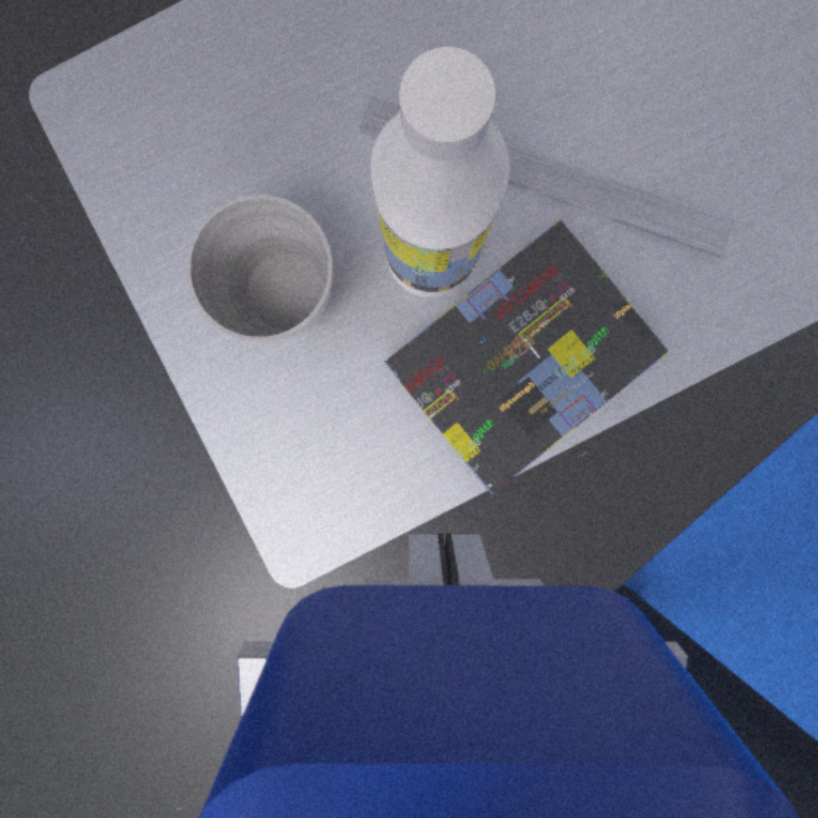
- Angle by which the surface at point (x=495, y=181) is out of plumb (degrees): 24
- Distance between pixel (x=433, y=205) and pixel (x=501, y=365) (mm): 134
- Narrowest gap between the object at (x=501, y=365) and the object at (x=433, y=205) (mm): 8
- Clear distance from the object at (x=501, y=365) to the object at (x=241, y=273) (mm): 45
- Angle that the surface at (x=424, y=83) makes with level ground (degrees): 0
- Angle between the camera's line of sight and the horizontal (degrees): 89
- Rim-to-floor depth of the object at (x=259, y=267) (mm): 55
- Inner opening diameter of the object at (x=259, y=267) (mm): 71
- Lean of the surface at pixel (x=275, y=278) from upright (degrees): 90
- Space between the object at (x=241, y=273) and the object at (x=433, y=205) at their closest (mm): 28
